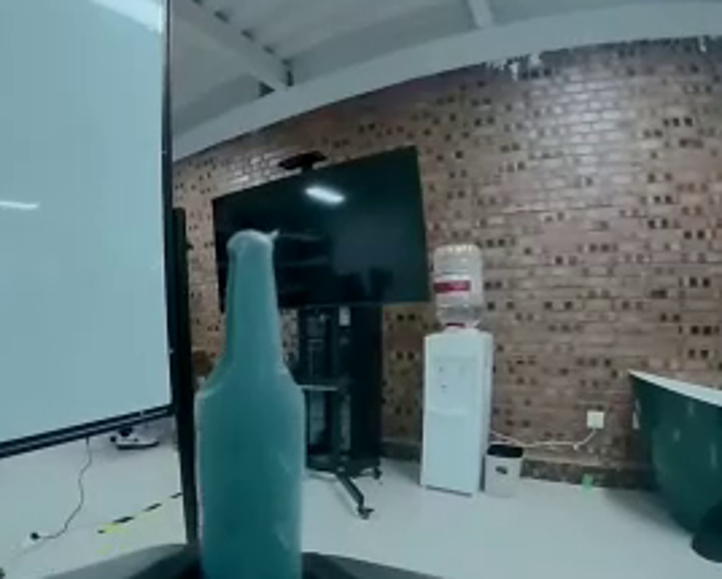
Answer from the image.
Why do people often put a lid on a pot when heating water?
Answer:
A lid keeps the heat in, so the water boils faster.
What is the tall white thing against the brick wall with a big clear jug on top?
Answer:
It is a water dispenser.
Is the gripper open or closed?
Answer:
It can't be clearly seen.
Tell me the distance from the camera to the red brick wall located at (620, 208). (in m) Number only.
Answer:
2.00
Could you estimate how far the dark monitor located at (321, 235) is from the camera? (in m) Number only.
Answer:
1.91
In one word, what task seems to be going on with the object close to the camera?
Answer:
Holding
